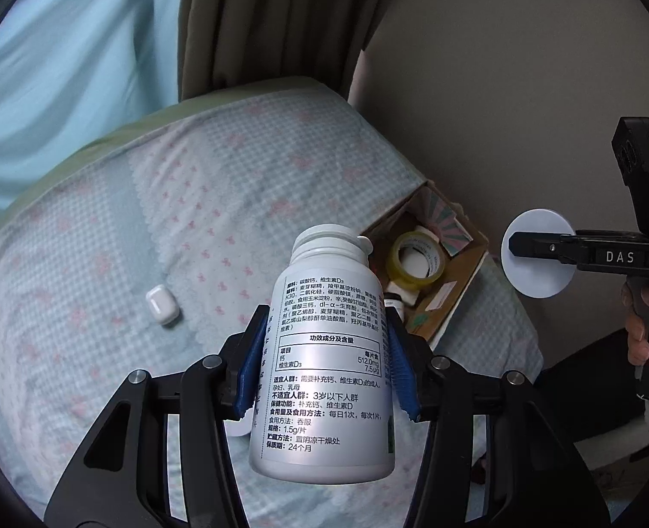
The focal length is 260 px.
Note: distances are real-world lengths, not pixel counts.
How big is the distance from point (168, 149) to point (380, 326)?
1.877ft

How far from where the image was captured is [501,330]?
1.511 feet

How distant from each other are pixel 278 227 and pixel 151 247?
23.2 centimetres

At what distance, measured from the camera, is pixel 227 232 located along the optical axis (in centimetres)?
42.7

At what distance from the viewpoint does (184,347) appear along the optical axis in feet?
1.133

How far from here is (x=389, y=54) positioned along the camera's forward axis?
1.981 feet

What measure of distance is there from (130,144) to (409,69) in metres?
0.773

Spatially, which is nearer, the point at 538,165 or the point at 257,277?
the point at 257,277

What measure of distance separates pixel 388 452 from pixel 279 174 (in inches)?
19.60

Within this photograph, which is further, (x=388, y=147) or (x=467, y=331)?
(x=388, y=147)

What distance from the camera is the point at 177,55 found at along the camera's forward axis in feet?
1.458

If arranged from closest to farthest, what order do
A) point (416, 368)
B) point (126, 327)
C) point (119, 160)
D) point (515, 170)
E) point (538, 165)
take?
point (416, 368) → point (126, 327) → point (119, 160) → point (538, 165) → point (515, 170)

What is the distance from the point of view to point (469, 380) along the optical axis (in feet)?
0.218

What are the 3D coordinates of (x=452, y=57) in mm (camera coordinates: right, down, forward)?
(338, -537, 472)

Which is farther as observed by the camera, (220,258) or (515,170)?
(515,170)

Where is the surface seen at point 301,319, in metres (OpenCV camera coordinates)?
(-0.008, 0.018, 0.086)

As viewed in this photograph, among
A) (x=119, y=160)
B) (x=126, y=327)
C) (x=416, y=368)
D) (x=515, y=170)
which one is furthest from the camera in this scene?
(x=515, y=170)

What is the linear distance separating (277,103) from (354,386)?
680mm

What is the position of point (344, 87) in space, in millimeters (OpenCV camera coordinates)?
(68, -611, 767)

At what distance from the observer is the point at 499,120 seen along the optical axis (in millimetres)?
483

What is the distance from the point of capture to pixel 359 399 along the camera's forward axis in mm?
72

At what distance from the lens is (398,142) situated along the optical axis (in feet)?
2.611

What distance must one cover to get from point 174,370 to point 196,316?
0.311 feet
